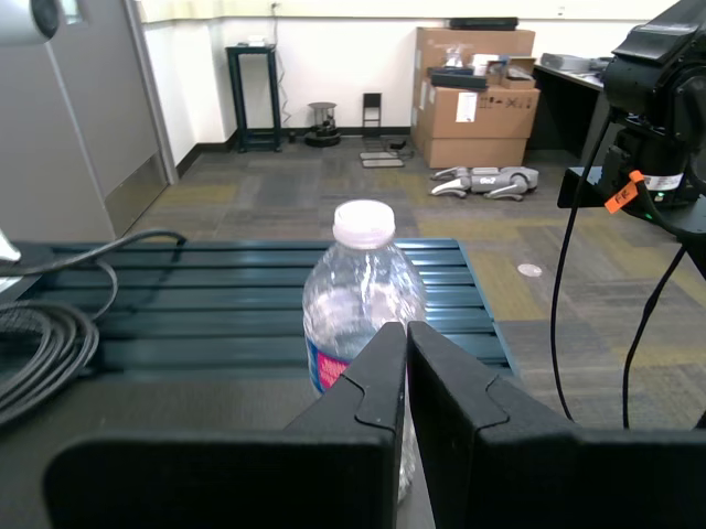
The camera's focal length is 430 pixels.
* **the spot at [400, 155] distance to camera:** 3.605 meters
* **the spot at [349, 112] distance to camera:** 3.813 meters
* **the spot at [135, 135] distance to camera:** 2.553 meters
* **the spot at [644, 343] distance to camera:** 1.707 meters
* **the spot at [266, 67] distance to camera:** 3.534 meters
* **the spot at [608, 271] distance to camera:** 2.155 meters
